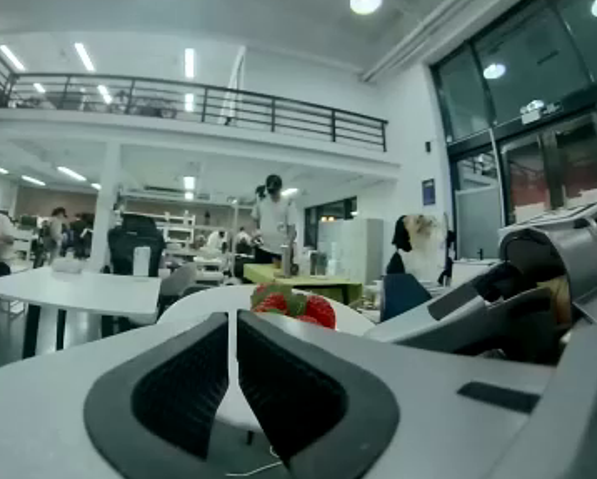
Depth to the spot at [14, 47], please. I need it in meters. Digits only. 2.672
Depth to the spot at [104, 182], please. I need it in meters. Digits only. 3.038
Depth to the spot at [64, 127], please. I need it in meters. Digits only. 2.702
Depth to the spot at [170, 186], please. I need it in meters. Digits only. 5.532
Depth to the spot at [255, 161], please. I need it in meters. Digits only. 4.612
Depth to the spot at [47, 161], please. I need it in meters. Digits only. 3.821
